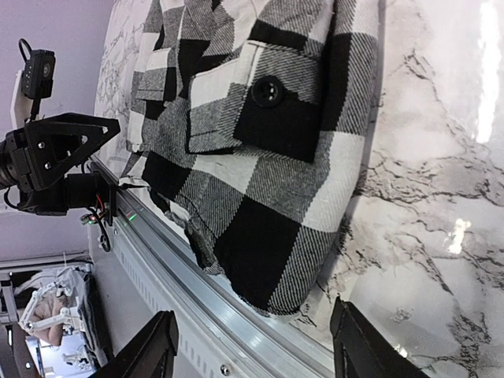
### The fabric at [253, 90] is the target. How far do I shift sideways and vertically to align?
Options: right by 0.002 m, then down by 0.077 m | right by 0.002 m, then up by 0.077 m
right by 0.002 m, then up by 0.077 m

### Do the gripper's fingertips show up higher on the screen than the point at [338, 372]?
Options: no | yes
yes

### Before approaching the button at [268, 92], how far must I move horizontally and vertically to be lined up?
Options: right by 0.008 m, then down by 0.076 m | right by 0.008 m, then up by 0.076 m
right by 0.008 m, then up by 0.076 m

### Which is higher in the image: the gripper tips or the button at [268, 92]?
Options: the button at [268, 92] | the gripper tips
the button at [268, 92]

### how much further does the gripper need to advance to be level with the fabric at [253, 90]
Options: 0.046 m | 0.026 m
0.046 m

